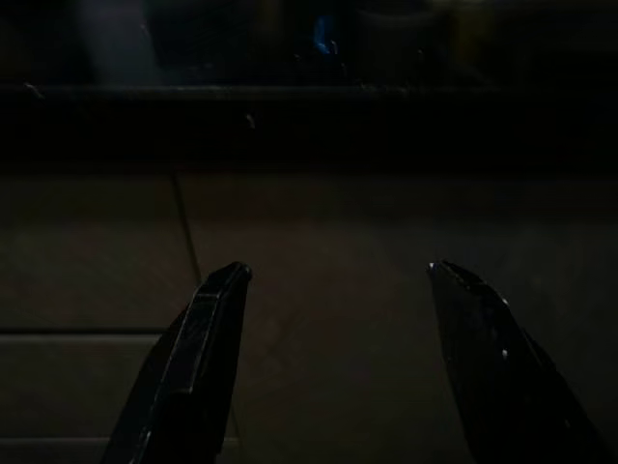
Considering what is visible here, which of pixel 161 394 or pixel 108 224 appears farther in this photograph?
pixel 108 224

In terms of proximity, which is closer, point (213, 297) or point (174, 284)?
point (213, 297)

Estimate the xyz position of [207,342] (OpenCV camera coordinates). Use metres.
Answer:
(-0.020, 0.022, 0.074)

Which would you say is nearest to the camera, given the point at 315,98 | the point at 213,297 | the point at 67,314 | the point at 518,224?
the point at 213,297

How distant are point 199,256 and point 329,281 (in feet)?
0.32

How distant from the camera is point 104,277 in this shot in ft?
0.97

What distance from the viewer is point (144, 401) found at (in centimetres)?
6.4

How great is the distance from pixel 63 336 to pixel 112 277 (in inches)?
3.77

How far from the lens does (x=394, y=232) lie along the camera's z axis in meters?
0.27

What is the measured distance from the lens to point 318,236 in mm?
268

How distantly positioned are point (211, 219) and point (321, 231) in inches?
2.87

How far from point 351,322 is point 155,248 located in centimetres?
15.8

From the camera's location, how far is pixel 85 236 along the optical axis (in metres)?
0.27

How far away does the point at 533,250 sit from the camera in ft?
0.89

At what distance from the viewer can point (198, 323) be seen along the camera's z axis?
78 mm

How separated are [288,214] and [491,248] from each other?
0.463ft

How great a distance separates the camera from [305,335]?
324 millimetres

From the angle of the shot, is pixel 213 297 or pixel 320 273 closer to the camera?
pixel 213 297

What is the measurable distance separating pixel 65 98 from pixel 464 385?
21.9 cm

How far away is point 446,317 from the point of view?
0.10 m

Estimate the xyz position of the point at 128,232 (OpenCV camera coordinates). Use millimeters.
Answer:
(-126, 4, 270)

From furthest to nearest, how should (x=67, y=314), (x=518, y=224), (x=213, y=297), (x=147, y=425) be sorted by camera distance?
(x=67, y=314)
(x=518, y=224)
(x=213, y=297)
(x=147, y=425)

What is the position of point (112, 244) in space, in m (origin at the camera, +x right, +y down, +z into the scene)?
(-0.140, 0.012, 0.275)
